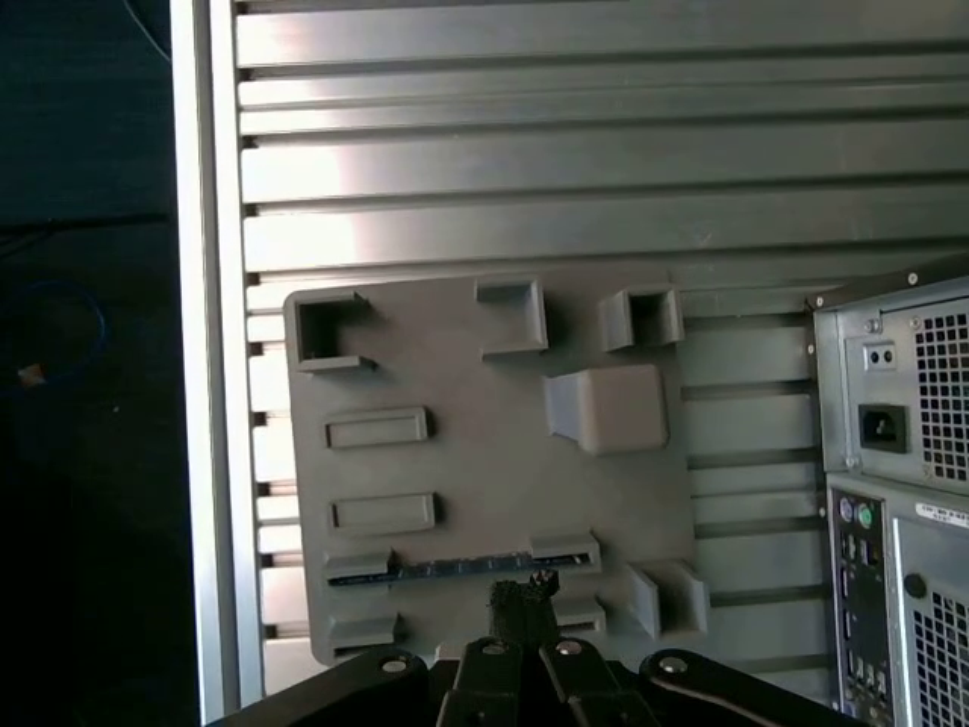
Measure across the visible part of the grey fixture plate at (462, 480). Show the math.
Actual size ≈ 21.7 cm
Opposite edges: (297, 483), (683, 452)
Apparent size = √((683 − 297)² + (483 − 452)²) = 387 px
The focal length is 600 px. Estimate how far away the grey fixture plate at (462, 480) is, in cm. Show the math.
Distance from the camera = focal length × actual size ÷ apparent size = 600 × 21.7 ÷ 387 = 33.6 cm
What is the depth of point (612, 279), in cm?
34.0
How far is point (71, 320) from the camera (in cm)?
117.2
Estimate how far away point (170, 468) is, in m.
1.16
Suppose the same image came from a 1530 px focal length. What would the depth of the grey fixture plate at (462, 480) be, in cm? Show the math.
Distance from the camera = focal length × actual size ÷ apparent size = 1530 × 21.7 ÷ 387 = 85.8 cm
